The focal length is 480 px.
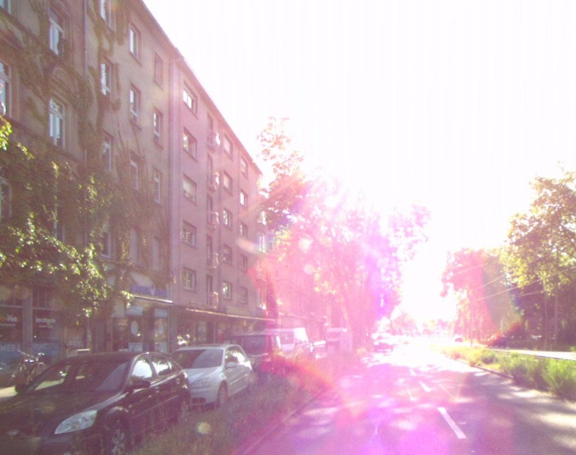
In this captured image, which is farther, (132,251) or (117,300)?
(132,251)

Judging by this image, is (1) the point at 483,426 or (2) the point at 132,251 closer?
(1) the point at 483,426

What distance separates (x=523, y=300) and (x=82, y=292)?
62.7 m

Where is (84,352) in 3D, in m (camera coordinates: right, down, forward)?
(-7.77, 5.01, 20.17)

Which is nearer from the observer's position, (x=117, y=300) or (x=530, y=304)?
(x=117, y=300)

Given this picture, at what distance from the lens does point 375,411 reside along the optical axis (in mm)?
9847

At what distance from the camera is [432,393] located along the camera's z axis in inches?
527

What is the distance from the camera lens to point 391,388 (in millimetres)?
15112

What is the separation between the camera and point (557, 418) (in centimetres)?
821

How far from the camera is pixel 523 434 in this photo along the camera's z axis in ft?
23.3

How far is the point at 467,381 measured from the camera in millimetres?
16064

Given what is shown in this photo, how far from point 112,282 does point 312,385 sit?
13534 millimetres

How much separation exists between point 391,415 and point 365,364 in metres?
16.5

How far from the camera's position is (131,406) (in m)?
7.09

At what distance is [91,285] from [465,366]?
17246 mm

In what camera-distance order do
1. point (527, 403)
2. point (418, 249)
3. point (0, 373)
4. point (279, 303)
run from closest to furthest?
point (527, 403) < point (0, 373) < point (418, 249) < point (279, 303)

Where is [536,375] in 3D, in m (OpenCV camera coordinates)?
(6.77, 3.86, 11.52)

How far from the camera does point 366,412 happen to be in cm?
983

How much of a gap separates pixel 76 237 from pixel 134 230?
5.04m

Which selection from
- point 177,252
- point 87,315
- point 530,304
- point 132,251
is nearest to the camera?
point 87,315

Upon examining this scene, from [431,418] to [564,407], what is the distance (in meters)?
3.14

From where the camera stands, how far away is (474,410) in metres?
9.78

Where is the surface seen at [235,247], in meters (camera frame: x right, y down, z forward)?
(-3.82, 1.79, 41.47)
